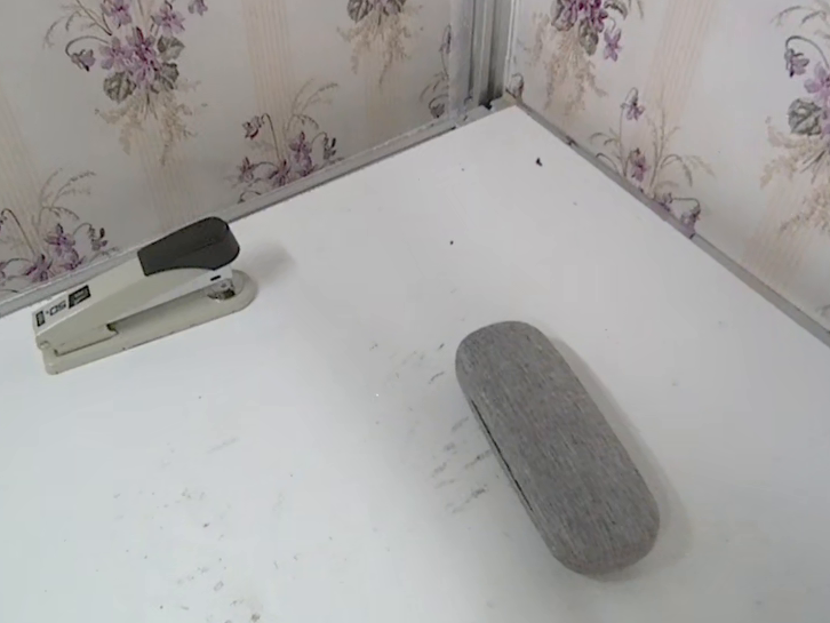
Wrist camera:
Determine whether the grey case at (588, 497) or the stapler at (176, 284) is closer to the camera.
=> the grey case
